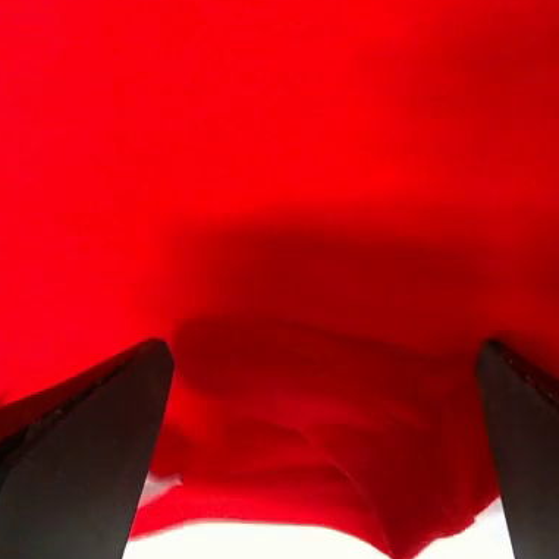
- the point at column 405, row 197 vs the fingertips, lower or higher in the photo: higher
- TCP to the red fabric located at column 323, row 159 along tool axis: 2cm
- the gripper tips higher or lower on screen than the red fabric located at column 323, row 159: lower
